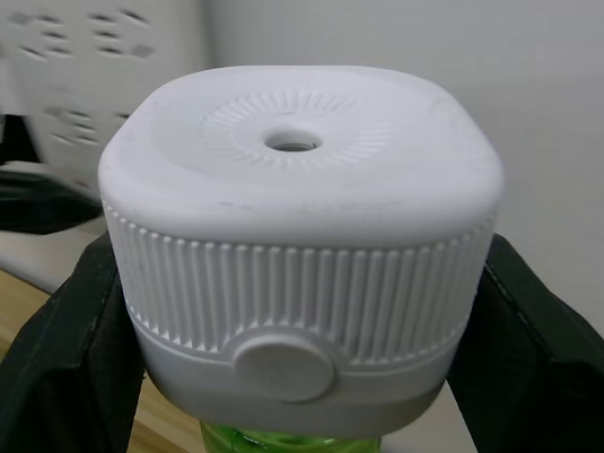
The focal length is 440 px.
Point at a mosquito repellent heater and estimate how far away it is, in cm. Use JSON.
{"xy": [302, 238], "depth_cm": 5.4}
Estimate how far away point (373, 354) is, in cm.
6.0
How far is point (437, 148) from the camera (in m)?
0.064
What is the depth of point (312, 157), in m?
0.065
